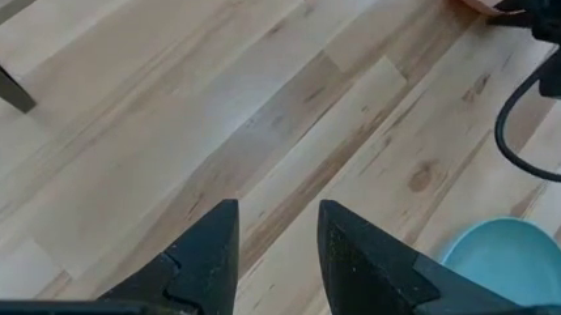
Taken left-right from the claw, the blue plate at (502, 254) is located 0.243 meters right.
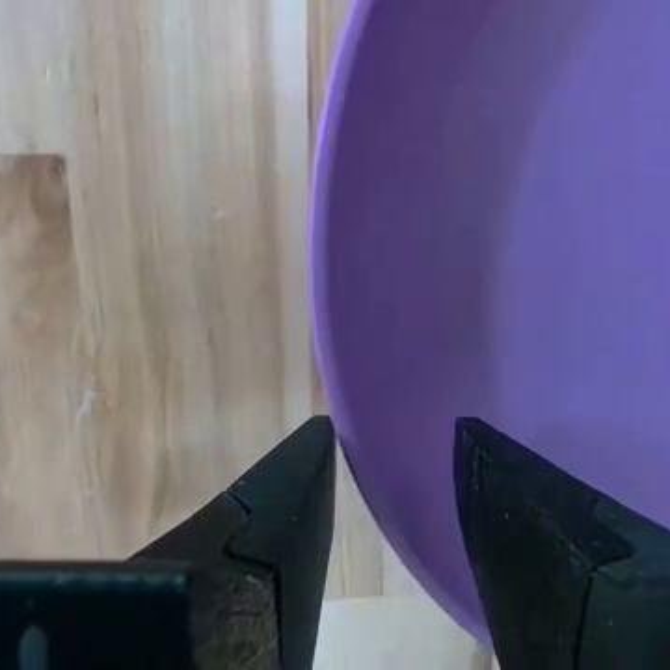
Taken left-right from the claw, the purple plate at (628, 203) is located 0.051 meters right.
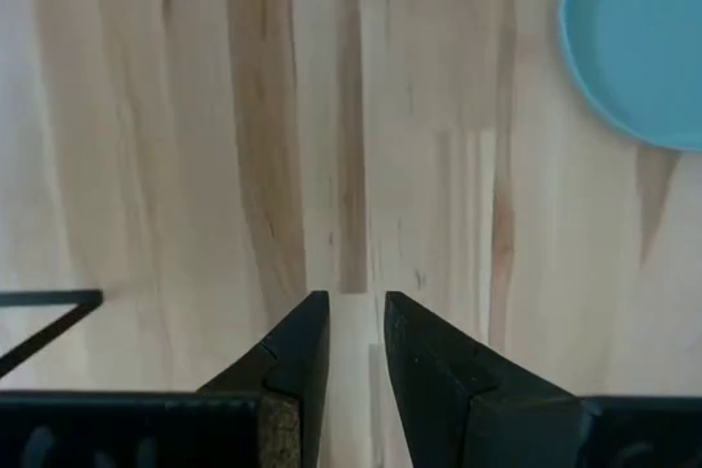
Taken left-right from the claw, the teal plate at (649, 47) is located 0.198 meters right.
